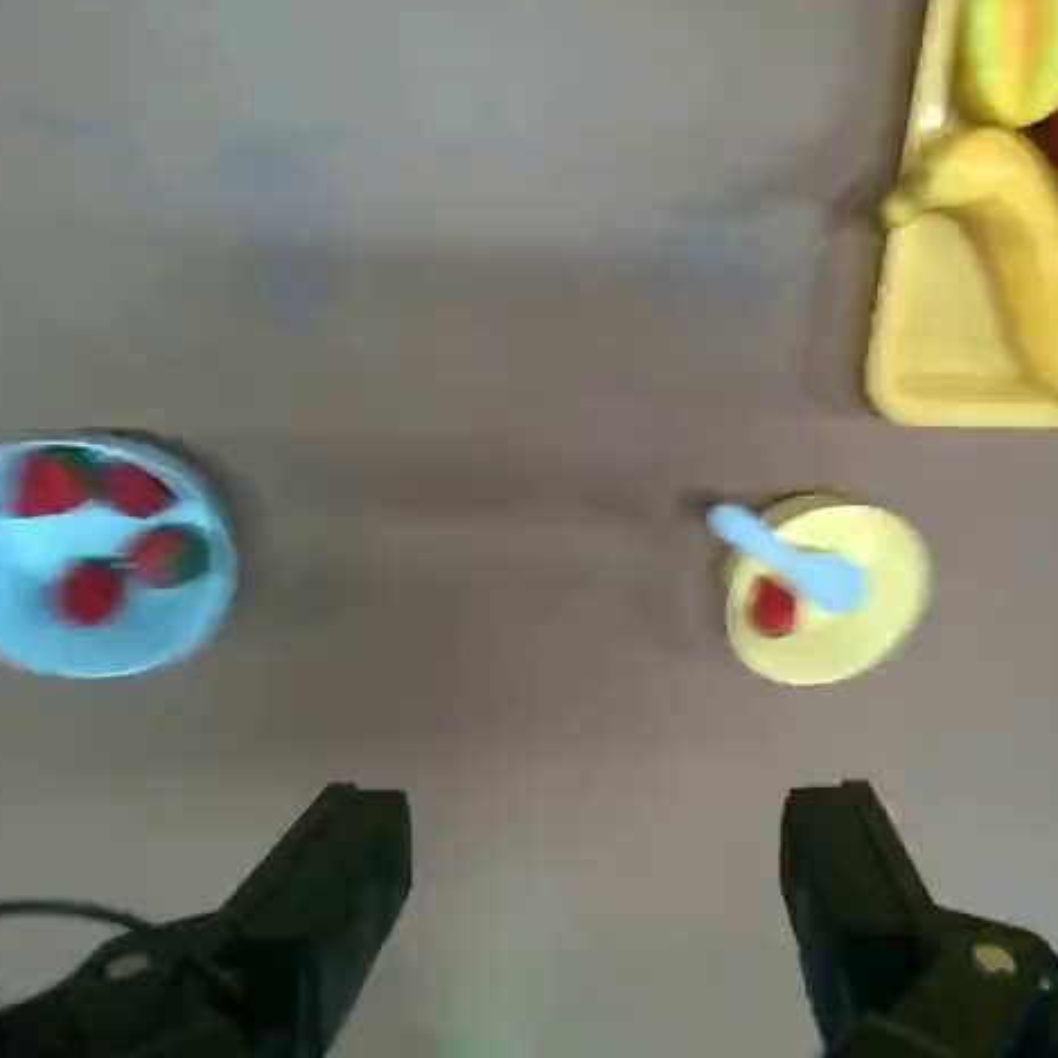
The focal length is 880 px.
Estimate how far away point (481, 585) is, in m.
0.499
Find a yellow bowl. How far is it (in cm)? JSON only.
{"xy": [829, 646], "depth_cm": 53.8}
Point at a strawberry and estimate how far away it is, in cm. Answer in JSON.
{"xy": [89, 594], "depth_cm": 40.6}
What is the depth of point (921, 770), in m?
0.652
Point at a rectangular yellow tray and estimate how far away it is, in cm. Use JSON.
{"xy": [939, 364], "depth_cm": 51.6}
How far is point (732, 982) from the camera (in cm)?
69.3
